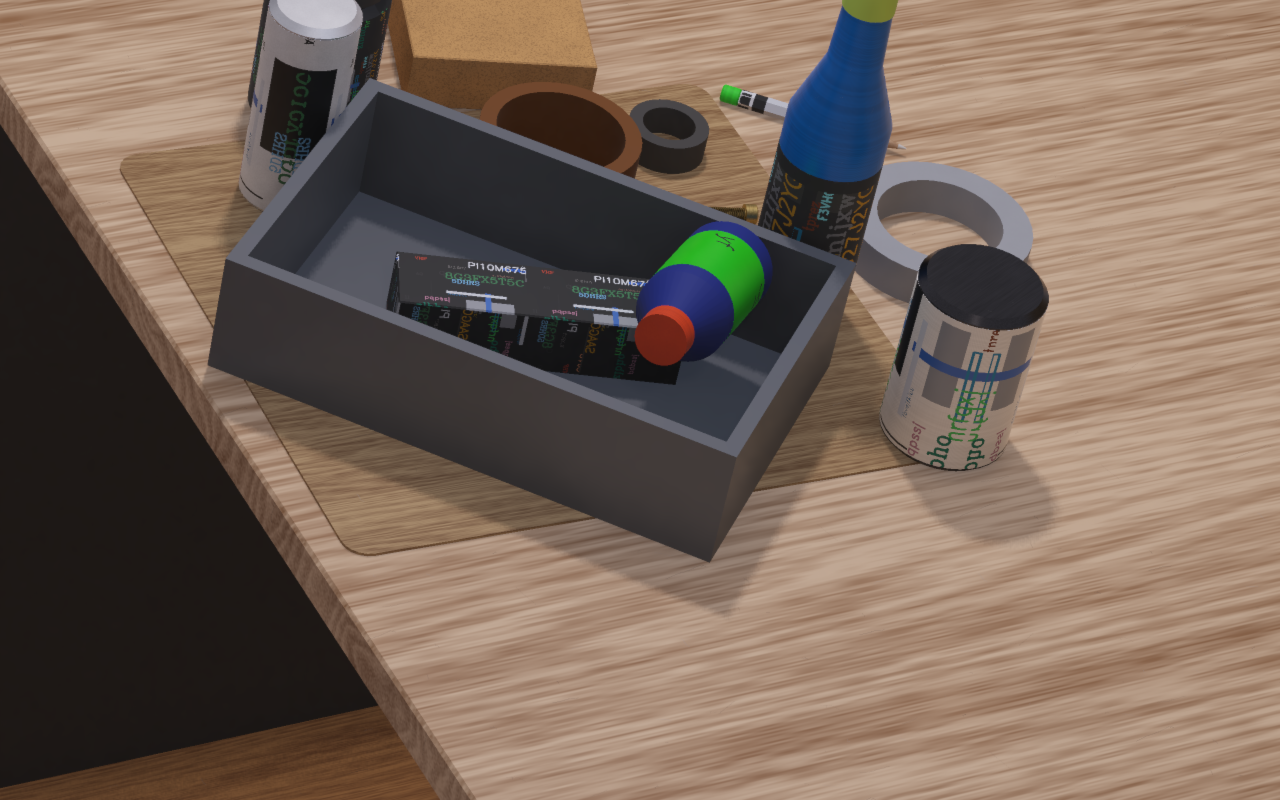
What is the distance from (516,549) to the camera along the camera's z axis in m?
2.810

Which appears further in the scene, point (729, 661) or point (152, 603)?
point (152, 603)

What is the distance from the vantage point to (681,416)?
2.917 metres

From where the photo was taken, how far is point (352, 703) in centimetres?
394.4

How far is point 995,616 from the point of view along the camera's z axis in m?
2.841

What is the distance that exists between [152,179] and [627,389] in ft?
1.006

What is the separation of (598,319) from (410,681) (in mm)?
289

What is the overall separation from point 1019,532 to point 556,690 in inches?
12.45

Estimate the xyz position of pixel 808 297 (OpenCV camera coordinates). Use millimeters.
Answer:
(95, -58, 2949)

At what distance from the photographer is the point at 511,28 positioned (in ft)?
10.233

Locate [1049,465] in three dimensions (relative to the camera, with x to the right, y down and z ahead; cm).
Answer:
(23.1, 3.7, 295.2)

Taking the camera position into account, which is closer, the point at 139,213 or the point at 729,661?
the point at 729,661

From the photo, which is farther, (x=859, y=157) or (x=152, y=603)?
(x=152, y=603)

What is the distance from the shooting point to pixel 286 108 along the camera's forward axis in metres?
2.943

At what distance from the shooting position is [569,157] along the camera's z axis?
2.963 meters

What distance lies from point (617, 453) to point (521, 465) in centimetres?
6.0

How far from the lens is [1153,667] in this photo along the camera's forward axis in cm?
283.2
